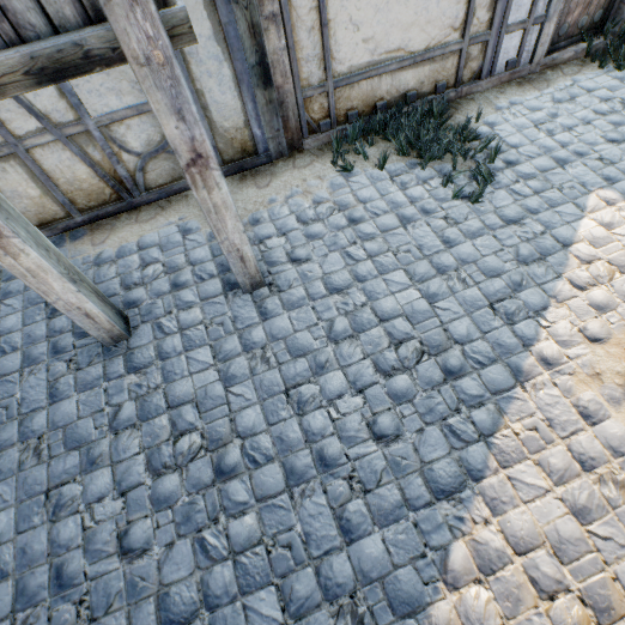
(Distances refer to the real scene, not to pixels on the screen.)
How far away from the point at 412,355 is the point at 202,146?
7.40 feet

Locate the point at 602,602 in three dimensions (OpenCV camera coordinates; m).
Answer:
(1.79, 1.79, 2.19)

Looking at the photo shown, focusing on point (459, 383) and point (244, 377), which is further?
point (244, 377)

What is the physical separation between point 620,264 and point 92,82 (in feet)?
17.1

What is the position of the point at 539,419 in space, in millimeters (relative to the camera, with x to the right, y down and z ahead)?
(1753, 828, 2824)

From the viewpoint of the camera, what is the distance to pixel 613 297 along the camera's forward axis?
3291 mm

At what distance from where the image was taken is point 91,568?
274 cm

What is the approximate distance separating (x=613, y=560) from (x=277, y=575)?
219cm

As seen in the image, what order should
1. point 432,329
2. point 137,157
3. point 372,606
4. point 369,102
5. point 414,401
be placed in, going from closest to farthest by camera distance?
point 372,606, point 414,401, point 432,329, point 137,157, point 369,102

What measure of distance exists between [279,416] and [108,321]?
1.76m

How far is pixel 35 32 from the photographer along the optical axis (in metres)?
2.00

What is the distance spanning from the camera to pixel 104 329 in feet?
11.7

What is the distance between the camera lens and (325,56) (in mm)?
4261

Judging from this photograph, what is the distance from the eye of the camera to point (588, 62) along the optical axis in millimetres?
5302

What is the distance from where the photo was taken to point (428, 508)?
2.61 meters

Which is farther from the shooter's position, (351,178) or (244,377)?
(351,178)

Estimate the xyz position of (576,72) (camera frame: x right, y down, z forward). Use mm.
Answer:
(3667, -3314, 5215)

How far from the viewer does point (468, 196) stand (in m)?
4.20

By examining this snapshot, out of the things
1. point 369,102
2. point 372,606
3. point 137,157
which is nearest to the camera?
point 372,606

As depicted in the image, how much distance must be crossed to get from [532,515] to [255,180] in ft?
14.5

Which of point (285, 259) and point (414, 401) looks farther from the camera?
point (285, 259)

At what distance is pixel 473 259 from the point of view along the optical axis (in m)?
3.73

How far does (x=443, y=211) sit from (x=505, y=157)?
118 cm
